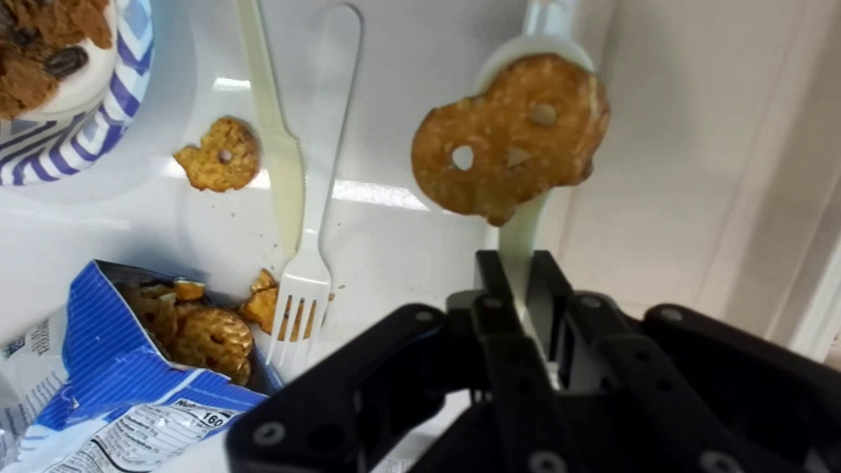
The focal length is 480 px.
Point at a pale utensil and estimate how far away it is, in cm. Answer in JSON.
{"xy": [305, 281], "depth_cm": 25.8}
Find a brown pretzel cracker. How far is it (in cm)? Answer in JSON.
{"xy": [529, 127], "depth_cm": 14.3}
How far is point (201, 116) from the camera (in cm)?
23.5
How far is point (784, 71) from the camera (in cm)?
21.4
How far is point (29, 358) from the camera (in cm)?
26.2
